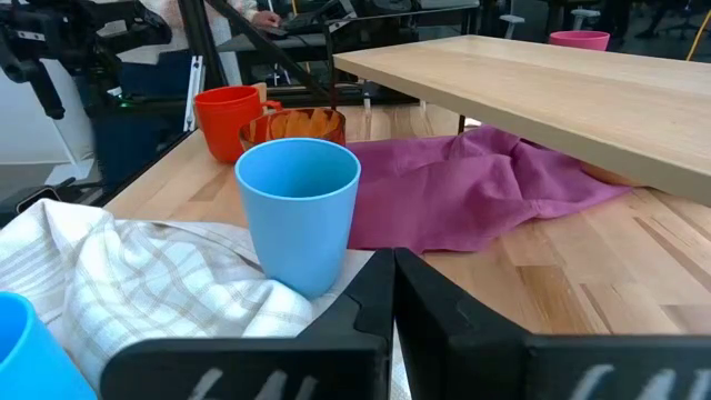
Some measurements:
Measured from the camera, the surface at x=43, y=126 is 2552 millimetres away.
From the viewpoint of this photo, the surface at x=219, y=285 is 235 millimetres away.
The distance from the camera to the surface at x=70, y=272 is 262 millimetres.
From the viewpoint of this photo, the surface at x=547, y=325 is 247 millimetres away.
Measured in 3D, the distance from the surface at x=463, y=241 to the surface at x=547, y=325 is 96 millimetres.
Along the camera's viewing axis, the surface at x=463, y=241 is 320 millimetres out.
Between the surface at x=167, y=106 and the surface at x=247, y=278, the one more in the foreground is the surface at x=247, y=278.
